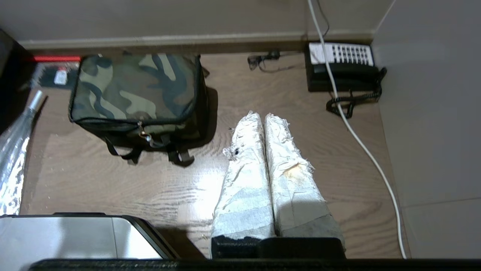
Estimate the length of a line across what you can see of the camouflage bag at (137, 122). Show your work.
Real size ≈ 30.7 cm
Endpoints: (136, 162), (141, 54)
Size in pixels = √((141 - 136)² + (162 - 54)²) = 108 px
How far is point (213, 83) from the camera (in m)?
0.80
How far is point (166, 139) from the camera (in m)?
0.60
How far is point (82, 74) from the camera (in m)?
0.62
